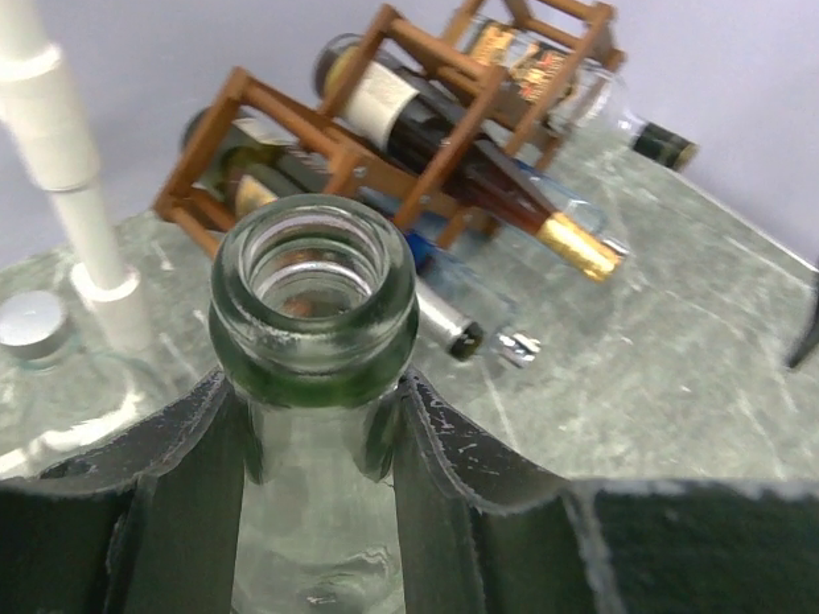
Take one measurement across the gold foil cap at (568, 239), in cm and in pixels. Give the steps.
True span ≈ 6.6 cm
Edge pixels: (544, 222), (613, 271)
Span in pixels = sqrt((613 - 544)^2 + (271 - 222)^2) = 85 px
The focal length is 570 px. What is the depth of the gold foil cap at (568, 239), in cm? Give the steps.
Depth = focal length * true span / span in pixels = 570 * 6.6 / 85 = 44.3 cm
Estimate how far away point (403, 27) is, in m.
0.468
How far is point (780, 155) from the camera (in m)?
0.665
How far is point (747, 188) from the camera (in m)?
0.710
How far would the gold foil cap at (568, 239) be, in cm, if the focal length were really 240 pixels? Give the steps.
Depth = focal length * true span / span in pixels = 240 * 6.6 / 85 = 18.6 cm
